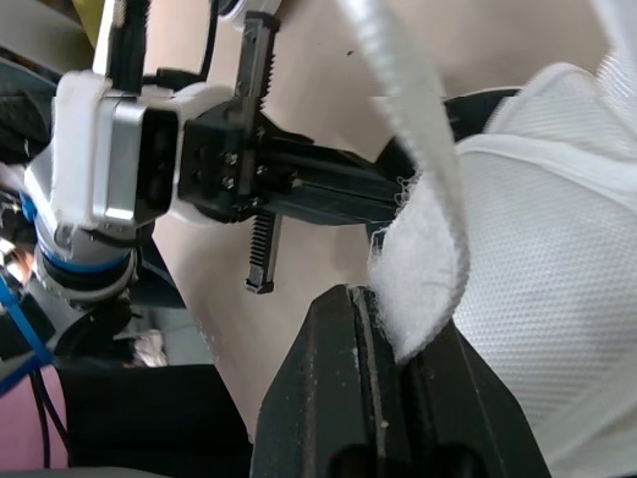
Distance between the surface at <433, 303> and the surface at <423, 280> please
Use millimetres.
4 mm

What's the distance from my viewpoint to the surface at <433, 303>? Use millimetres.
63 mm

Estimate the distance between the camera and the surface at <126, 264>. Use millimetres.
327 mm

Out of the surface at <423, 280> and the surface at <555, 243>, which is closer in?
the surface at <423, 280>

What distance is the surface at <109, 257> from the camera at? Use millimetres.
302 mm

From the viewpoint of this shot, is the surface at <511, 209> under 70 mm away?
no

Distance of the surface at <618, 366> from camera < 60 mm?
no

